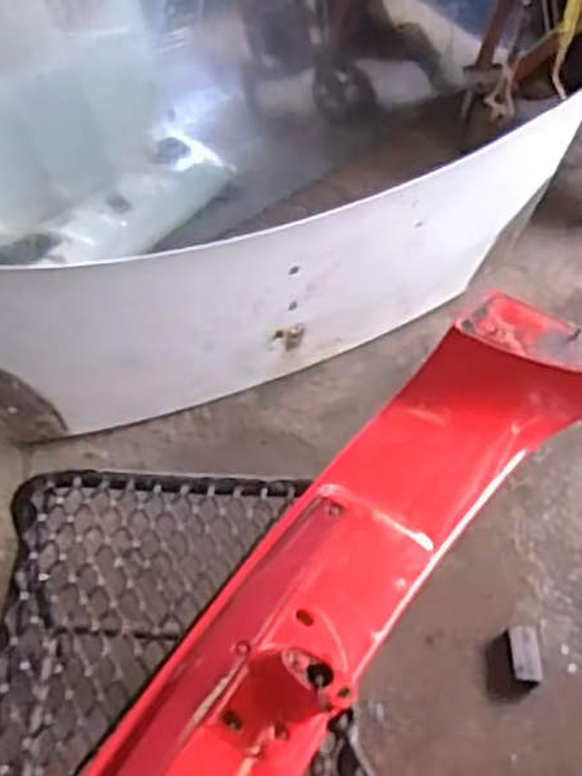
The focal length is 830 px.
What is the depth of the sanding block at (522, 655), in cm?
138.9
